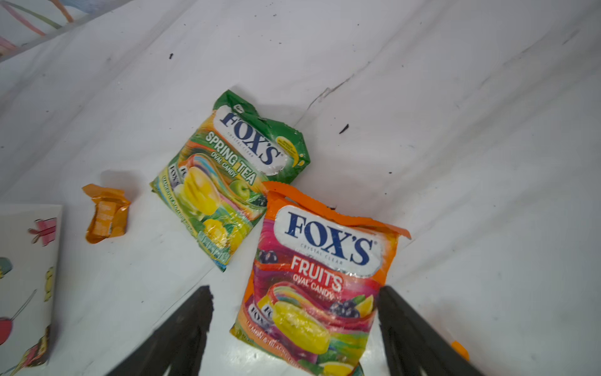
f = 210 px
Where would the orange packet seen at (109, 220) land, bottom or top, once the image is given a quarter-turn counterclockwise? Bottom
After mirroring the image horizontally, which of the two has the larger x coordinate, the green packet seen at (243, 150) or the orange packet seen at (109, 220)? The orange packet
